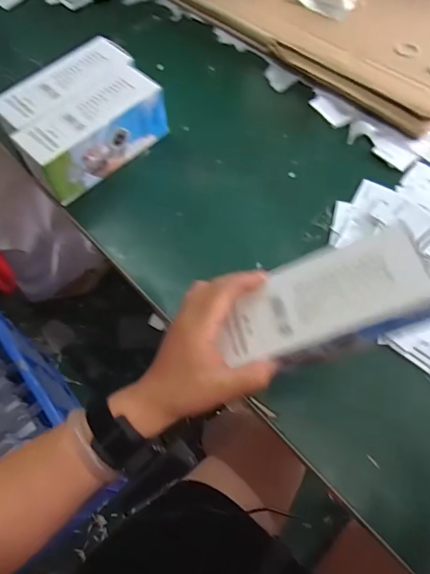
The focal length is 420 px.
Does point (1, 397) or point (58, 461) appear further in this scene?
point (1, 397)

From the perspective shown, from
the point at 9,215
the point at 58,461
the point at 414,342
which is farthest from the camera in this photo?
the point at 9,215

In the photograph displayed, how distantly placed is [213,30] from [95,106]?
30.2cm

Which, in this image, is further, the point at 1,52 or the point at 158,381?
the point at 1,52

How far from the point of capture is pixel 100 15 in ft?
2.37

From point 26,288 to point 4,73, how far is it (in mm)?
566

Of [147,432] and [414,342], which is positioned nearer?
[147,432]

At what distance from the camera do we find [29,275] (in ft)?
3.52

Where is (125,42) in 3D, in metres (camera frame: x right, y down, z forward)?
(-0.147, -0.397, 0.686)

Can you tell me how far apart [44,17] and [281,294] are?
694 mm

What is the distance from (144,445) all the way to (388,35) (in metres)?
0.65

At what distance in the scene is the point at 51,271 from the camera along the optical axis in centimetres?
111.8

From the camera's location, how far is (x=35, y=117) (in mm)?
501

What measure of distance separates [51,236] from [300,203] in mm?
713

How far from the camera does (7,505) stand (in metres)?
0.30

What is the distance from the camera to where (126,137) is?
1.758 ft

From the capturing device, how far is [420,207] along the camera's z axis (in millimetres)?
489

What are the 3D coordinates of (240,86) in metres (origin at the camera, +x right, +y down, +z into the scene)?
(0.037, -0.293, 0.624)

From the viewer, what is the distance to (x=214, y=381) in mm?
333

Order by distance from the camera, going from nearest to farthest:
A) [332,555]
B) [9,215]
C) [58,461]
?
[58,461]
[332,555]
[9,215]

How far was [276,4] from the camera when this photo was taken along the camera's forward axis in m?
0.68

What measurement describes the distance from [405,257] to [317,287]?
0.220 feet

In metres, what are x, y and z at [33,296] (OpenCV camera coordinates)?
(-0.507, 0.029, 1.140)
